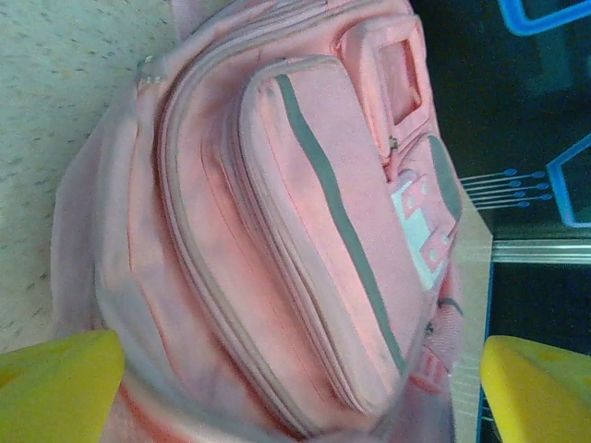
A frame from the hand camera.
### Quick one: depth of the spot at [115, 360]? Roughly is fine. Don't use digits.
Ninety-two millimetres.

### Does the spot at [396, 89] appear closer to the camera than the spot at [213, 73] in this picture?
No.

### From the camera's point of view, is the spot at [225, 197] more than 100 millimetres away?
Yes.

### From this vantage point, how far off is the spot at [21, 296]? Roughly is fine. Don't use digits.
One hundred seventy-nine millimetres.

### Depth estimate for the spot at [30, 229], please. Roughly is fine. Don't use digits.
One hundred eighty-three millimetres.

